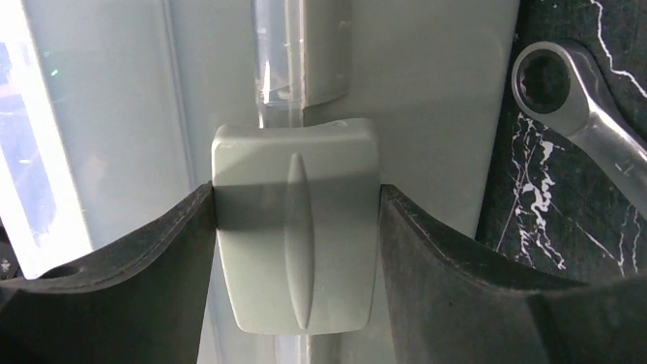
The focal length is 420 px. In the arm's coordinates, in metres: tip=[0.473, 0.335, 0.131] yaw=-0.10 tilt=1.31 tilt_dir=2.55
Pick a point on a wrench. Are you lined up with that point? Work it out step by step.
Wrench: at (558, 85)
Spot straight below the gripper: (549, 152)
Offset right in the image ≈ 0.003 m
Offset up in the image ≈ 0.031 m
Image right, in the arm's axes = (cos(yaw), sin(yaw)) = (cos(-0.10), sin(-0.10)) = (0.995, -0.100)
Image up, in the arm's axes = (-sin(yaw), cos(yaw)) = (0.100, 0.995)
Move = offset right × image right + offset up × image up = 0.003 × (0.995, -0.100) + 0.031 × (0.100, 0.995) = (0.006, 0.031) m
Target = tip + move = (0.473, 0.335) + (0.006, 0.031) = (0.479, 0.366) m
Length of the move = √(0.006² + 0.031²) = 0.032 m
Lined up (within 0.02 m)? 0.032 ≥ 0.02, so no
